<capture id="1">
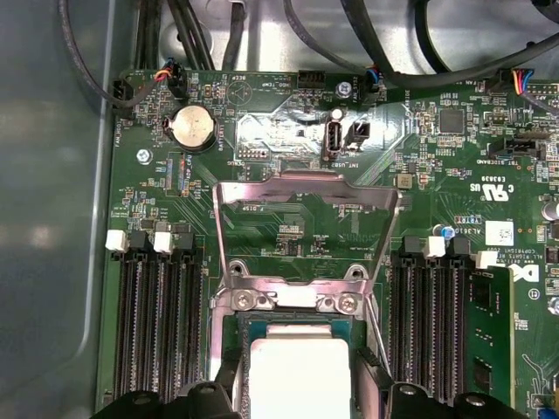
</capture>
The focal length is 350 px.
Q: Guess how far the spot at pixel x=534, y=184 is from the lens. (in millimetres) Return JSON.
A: {"value_mm": 162}
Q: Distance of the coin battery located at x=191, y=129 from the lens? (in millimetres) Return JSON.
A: {"value_mm": 161}
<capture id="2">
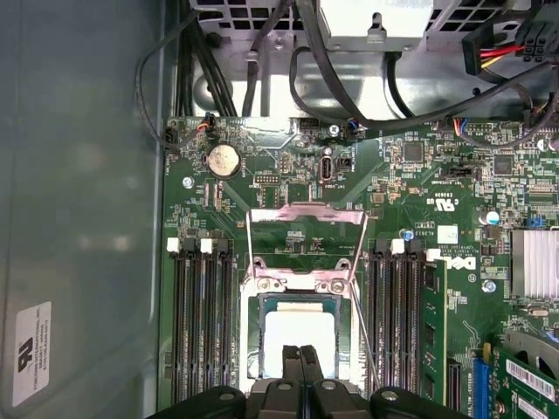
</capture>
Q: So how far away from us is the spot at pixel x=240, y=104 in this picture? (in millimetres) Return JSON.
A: {"value_mm": 244}
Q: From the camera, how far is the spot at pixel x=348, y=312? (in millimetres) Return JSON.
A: {"value_mm": 218}
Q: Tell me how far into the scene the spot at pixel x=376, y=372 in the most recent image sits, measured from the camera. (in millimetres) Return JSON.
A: {"value_mm": 217}
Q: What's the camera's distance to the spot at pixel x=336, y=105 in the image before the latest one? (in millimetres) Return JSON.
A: {"value_mm": 166}
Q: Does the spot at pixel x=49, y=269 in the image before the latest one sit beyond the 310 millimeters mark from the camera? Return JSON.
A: {"value": false}
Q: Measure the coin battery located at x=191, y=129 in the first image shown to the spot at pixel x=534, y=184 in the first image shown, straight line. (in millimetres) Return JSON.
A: {"value_mm": 164}
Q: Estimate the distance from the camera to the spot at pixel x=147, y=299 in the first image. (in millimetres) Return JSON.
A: {"value_mm": 157}
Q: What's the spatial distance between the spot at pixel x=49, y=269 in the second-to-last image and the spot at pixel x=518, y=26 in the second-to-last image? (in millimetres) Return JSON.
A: {"value_mm": 250}
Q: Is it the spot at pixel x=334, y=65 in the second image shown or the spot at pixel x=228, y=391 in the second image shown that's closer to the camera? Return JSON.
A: {"value": "spot at pixel x=228, y=391 in the second image shown"}
